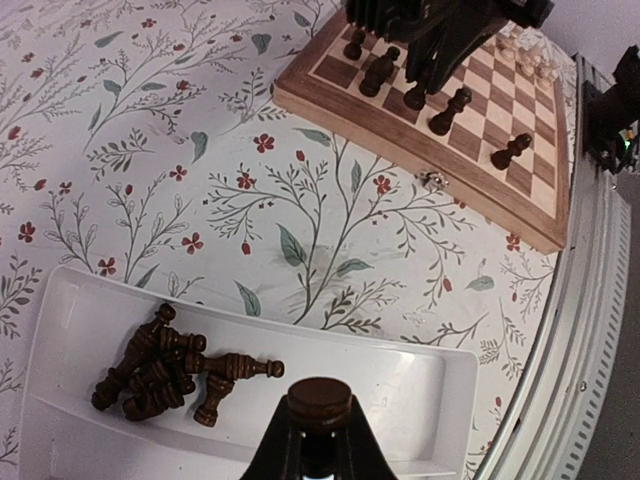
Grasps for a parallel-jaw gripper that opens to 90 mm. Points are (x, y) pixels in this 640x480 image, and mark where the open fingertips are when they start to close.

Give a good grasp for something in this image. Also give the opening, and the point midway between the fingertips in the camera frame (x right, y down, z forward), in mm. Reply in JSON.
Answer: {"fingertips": [[429, 102], [463, 131]], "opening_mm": 35, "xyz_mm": [101, -92, 243]}

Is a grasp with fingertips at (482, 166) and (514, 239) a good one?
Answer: No

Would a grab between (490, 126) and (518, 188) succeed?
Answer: Yes

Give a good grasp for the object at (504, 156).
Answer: [[481, 141], [527, 171]]

